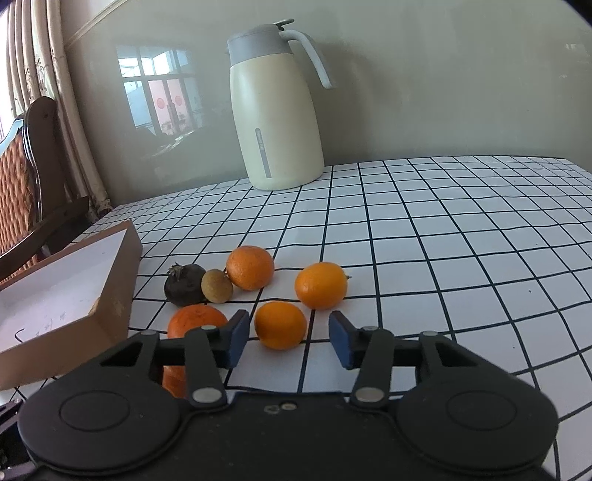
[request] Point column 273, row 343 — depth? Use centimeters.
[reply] It's about 16.0 cm away.
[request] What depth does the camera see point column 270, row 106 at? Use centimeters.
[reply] I'd estimate 36.4 cm.
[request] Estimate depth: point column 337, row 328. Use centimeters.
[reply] The depth is 10.9 cm.
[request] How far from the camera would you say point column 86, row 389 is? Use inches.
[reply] The camera is 1.9 in from point column 86, row 389.
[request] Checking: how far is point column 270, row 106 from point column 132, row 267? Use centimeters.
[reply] My estimate is 29.1 cm.
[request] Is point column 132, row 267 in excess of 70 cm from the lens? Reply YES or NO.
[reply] NO
